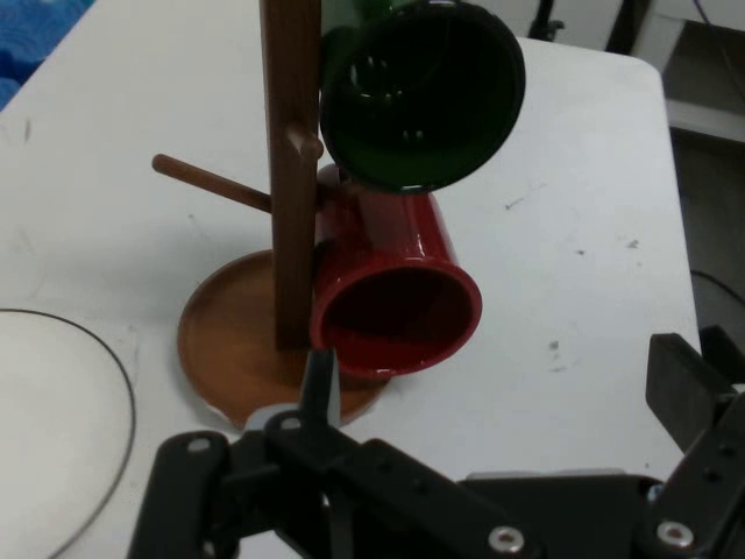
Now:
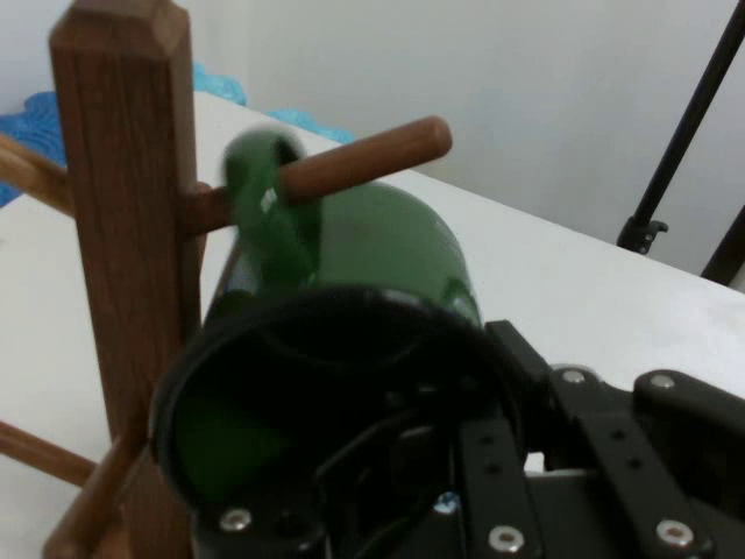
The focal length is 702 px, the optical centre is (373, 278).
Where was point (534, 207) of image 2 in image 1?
hidden
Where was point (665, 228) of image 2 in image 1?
[562, 26]
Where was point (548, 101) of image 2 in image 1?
out of view
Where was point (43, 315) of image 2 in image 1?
[95, 160]
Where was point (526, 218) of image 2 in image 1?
hidden
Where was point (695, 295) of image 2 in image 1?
[598, 63]
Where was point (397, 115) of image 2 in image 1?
out of view
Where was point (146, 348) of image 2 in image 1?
[299, 61]
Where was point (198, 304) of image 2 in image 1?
[315, 36]
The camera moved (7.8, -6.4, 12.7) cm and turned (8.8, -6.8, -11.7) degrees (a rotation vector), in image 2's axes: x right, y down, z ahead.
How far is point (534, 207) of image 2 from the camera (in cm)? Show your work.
In image 1: hidden, so can't triangulate
Estimated depth ≈ 109.5 cm
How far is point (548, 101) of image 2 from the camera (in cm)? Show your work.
In image 1: out of view, so can't triangulate
Estimated depth ≈ 97.5 cm
